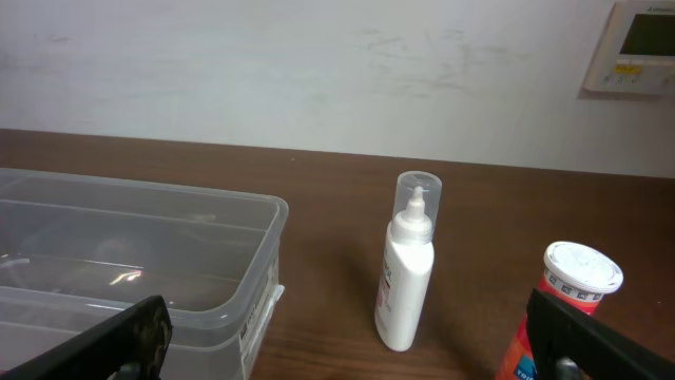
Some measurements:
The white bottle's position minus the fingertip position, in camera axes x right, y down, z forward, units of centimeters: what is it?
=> (5.1, 0.8, 14.1)
